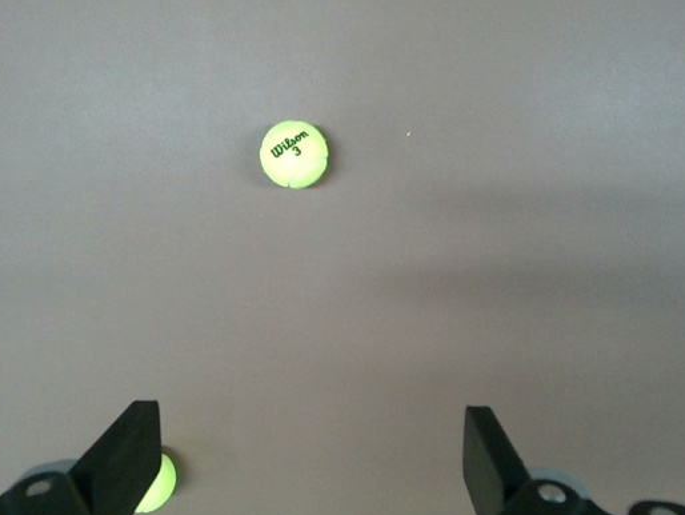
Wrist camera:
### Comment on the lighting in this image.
The lighting is soft and somewhat dim, with faint shadows and reflections on the grey surface.

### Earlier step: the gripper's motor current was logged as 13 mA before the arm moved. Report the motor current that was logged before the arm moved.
13 mA

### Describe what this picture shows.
A yellow-green Wilson tennis ball sits on a plain grey surface, with a second one partly hidden behind the left of two black gripper fingers at the bottom of the view.

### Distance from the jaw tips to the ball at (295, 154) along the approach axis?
347 mm in the pointing direction.

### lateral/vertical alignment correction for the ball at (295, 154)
Just 39 mm left and 114 mm up.

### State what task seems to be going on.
The gripper seems to be getting ready to pick up tennis balls.

